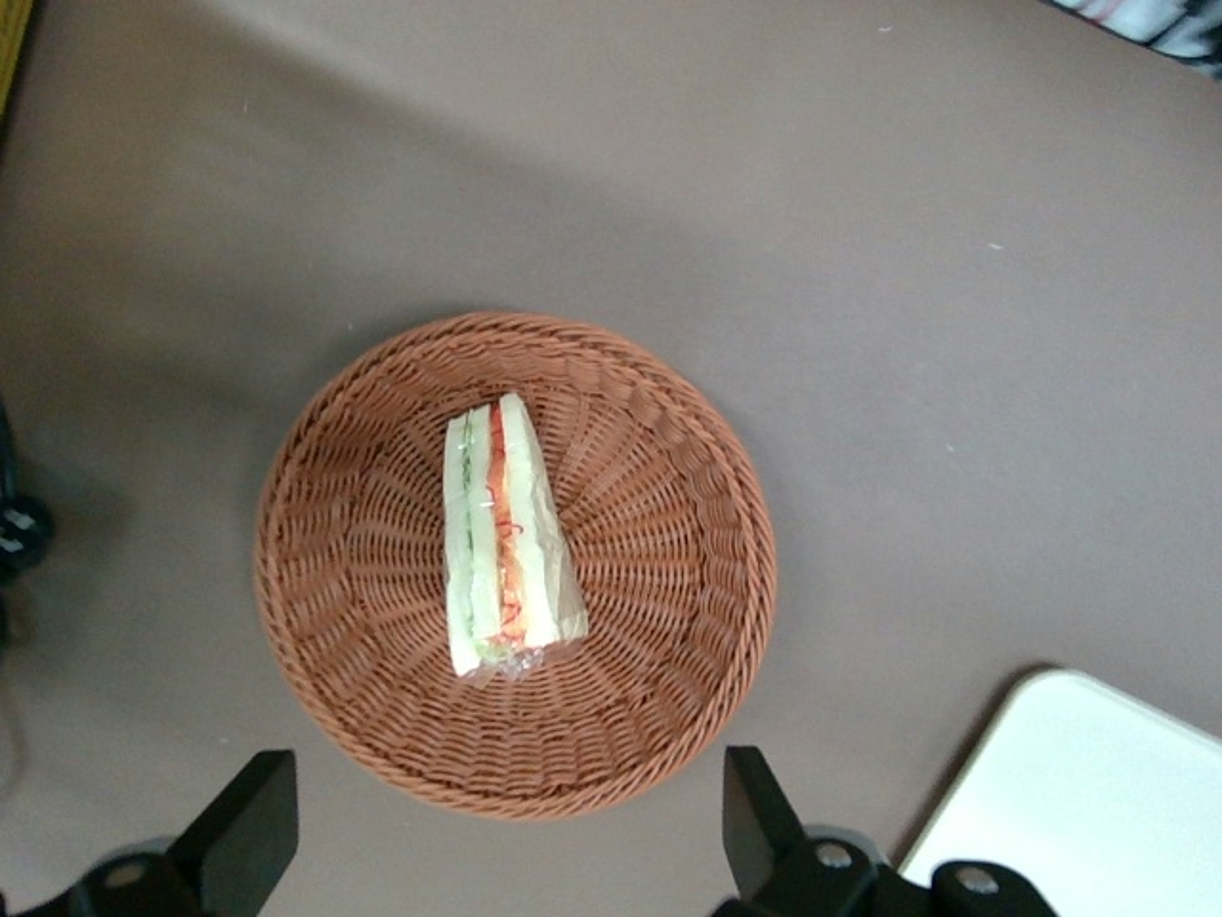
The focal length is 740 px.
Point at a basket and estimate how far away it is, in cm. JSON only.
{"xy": [659, 669], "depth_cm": 46.5}
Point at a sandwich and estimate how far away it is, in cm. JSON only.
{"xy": [501, 541], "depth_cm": 36.7}
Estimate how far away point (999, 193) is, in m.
0.429
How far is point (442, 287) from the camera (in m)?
0.443
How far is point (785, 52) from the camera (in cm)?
42.0
